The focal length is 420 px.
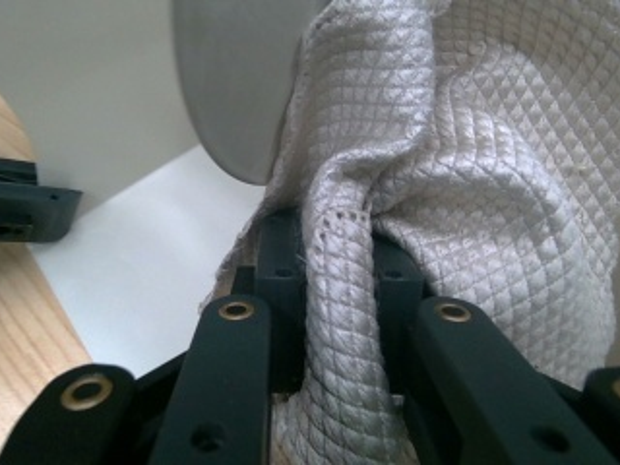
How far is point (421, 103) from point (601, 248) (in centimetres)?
5.7

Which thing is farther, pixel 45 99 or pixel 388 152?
pixel 45 99

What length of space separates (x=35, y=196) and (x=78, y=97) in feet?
0.131

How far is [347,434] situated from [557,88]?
8.3 centimetres

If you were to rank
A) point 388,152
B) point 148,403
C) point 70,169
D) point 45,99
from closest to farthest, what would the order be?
point 148,403 < point 388,152 < point 45,99 < point 70,169

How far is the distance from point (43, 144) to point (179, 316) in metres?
0.078

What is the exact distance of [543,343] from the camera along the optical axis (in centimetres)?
9.0

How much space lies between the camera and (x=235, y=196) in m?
0.183

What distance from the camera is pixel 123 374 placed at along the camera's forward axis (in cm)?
6.1

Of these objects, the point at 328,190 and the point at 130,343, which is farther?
the point at 130,343

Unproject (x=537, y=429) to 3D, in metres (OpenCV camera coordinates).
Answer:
(0.026, 0.023, 0.050)

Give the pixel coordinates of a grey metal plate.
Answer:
(235, 88)

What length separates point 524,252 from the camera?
0.087 meters

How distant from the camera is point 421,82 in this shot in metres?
0.082

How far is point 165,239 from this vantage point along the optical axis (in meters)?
0.172

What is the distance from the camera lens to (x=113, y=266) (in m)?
0.165

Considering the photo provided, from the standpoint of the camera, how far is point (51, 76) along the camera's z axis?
130 mm

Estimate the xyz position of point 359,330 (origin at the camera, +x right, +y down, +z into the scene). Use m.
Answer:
(0.009, 0.017, 0.075)
